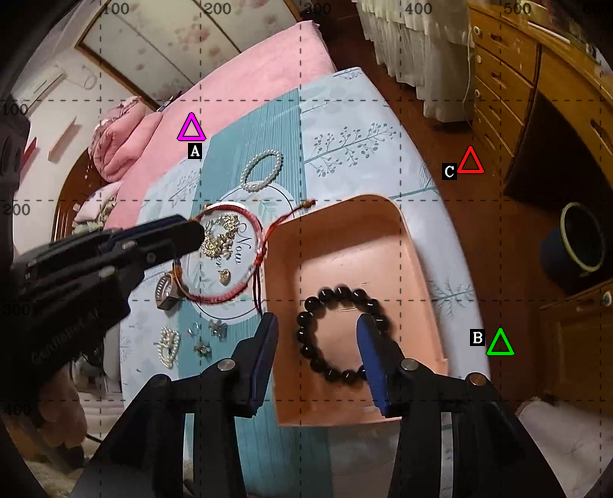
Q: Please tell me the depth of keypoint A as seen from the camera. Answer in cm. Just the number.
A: 93.1
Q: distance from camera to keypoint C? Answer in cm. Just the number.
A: 85.6
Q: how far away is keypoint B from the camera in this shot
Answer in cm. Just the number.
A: 62.0
